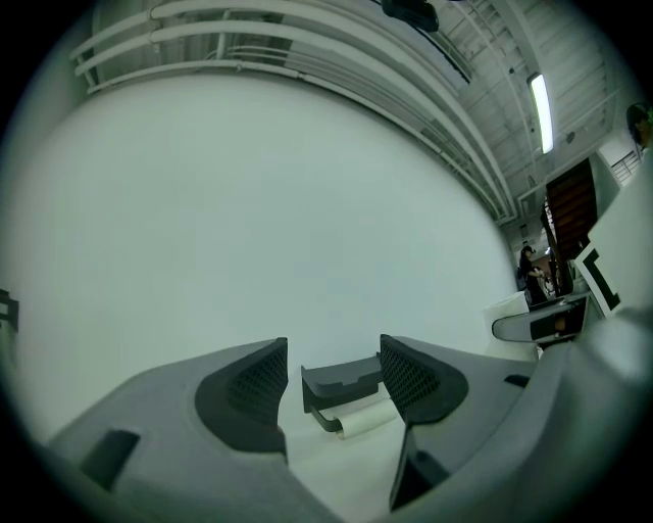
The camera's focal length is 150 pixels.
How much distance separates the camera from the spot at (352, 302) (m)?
The scene depth at the spot at (352, 302) is 0.419m.

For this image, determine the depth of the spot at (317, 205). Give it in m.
Measured from the camera, the spot at (317, 205) is 0.464m away.

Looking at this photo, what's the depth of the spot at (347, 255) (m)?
Looking through the camera, the spot at (347, 255) is about 0.455m away.

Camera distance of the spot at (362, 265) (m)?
The spot at (362, 265) is at a depth of 0.469m.

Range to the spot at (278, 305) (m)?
The depth of the spot at (278, 305) is 0.342m.

